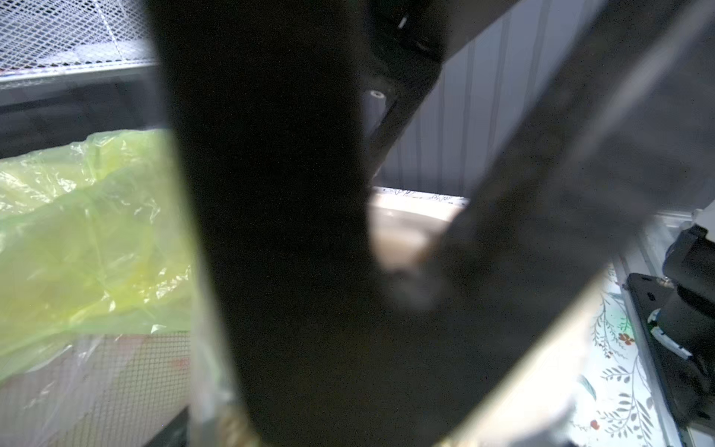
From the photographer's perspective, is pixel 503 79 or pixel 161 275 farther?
pixel 503 79

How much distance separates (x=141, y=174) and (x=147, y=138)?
0.122 m

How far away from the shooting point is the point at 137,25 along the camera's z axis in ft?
1.095

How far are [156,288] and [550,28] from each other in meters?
0.644

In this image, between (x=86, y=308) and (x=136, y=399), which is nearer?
(x=86, y=308)

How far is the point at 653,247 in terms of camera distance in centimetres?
42.3

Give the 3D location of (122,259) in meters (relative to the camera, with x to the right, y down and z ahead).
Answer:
(-0.134, 0.019, 0.143)

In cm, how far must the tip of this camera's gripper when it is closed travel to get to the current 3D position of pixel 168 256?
14.5

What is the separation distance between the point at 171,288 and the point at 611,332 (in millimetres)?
484

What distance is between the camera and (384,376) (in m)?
0.043

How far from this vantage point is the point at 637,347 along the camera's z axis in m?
0.301

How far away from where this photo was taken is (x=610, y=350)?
304 mm

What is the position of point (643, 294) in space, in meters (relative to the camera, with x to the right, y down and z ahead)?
(0.395, 0.092, 0.344)

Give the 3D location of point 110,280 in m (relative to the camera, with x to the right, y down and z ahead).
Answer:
(-0.139, 0.030, 0.141)

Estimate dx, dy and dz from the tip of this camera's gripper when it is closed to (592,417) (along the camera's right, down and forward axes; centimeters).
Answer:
(24.1, 13.6, 16.1)

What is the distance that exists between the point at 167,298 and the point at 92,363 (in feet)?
0.144

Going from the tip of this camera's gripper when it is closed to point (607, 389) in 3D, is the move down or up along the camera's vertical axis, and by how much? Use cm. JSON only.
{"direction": "down", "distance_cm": 11.9}

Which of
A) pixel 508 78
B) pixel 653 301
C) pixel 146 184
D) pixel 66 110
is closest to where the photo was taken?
pixel 146 184

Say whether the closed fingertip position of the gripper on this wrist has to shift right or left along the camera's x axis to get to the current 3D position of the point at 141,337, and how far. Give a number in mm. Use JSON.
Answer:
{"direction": "left", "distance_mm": 134}

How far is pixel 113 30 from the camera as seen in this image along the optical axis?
1.042ft

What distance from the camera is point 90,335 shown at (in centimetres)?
13.5

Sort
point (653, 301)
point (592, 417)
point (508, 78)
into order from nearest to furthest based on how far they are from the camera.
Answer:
1. point (592, 417)
2. point (653, 301)
3. point (508, 78)

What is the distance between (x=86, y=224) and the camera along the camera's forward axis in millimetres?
128

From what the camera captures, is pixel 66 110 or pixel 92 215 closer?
pixel 92 215

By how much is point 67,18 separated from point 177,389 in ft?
1.487

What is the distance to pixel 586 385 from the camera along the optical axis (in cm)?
27.9

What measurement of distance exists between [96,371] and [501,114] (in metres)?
0.668
